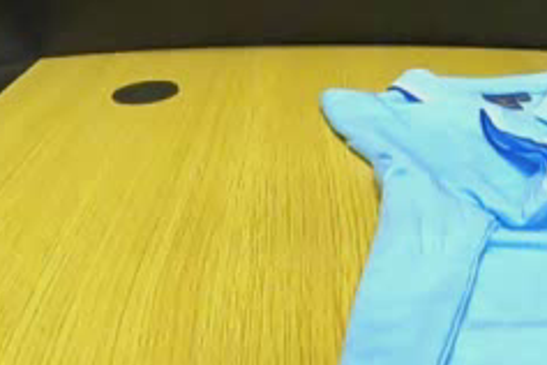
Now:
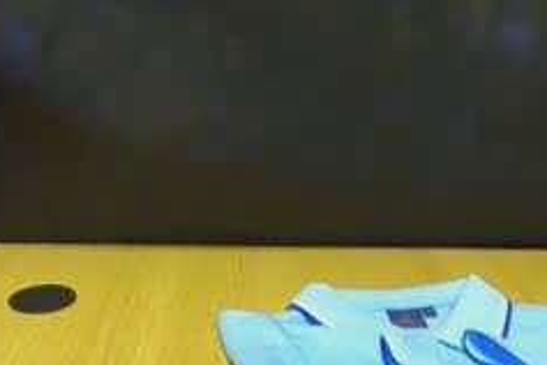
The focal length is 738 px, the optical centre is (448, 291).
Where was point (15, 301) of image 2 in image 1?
[117, 96]
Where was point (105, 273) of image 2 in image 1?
[205, 68]
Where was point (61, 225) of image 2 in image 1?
[157, 34]
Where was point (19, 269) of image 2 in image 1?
[120, 70]
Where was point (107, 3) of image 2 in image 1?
out of view
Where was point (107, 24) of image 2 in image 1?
out of view
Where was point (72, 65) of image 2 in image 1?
out of view
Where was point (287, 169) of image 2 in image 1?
out of view
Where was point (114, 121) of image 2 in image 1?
out of view
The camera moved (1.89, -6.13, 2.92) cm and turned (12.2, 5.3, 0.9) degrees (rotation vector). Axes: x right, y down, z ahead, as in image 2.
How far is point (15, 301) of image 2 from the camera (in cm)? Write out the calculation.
Match in image 1: (117, 96)
Lens distortion: too large to triangulate
Depth: about 50.2 cm
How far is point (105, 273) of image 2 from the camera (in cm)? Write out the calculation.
Match in image 1: (205, 68)
Lens distortion: too large to triangulate
Depth: about 57.1 cm
